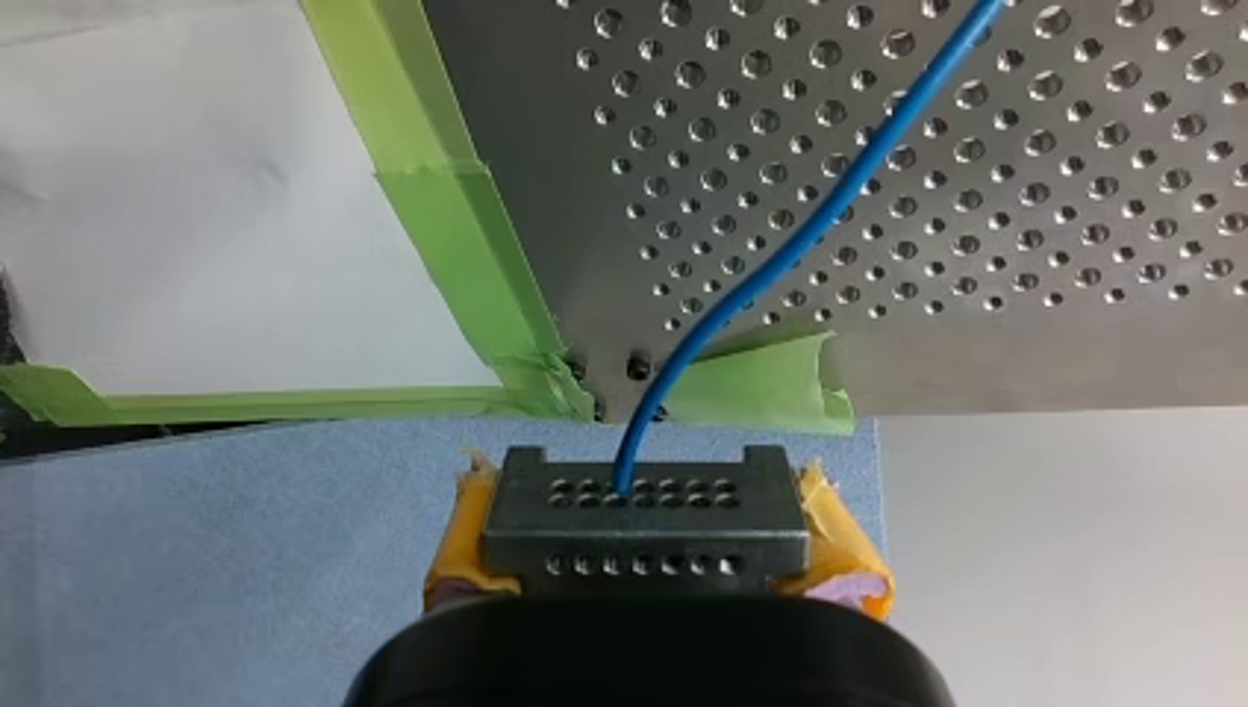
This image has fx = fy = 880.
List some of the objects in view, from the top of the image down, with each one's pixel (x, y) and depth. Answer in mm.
green tape: [384, 60]; 285 mm
white paper sheet: [192, 204]; 357 mm
green tape: [457, 222]; 338 mm
perforated metal plate: [1066, 225]; 296 mm
green tape: [546, 384]; 411 mm
green tape: [778, 387]; 369 mm
green tape: [48, 393]; 499 mm
green tape: [375, 402]; 454 mm
blue fabric mat: [251, 567]; 520 mm

